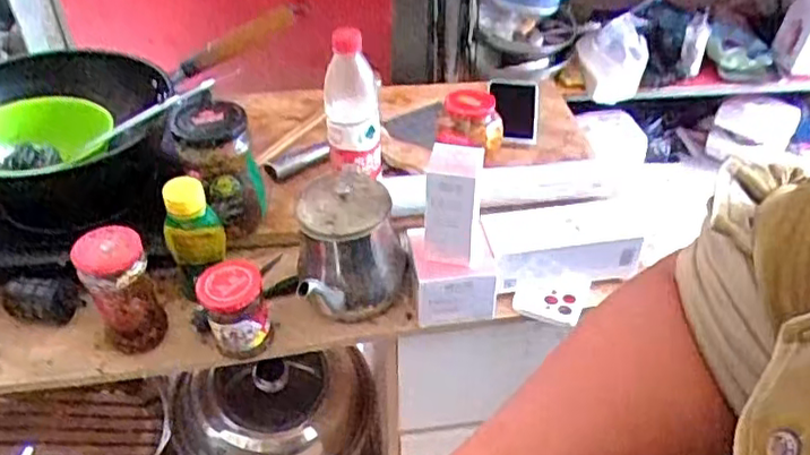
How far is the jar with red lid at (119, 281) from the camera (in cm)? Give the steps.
Opposite edges: (98, 227), (140, 353)
Actual span ≈ 15.0 cm
Apparent span = √((140 − 98)² + (353 − 227)²) = 133 px
Focal length ≈ 710 px
Distance from the camera = focal length × actual span ÷ apparent span = 710 × 15.0 ÷ 133 = 80.1 cm
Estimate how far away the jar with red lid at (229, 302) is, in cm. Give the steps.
Opposite edges: (225, 260), (243, 358)
Actual span ≈ 11.4 cm
Apparent span = √((243 − 225)² + (358 − 260)²) = 100 px
Distance from the camera = focal length × actual span ÷ apparent span = 710 × 11.4 ÷ 100 = 80.9 cm
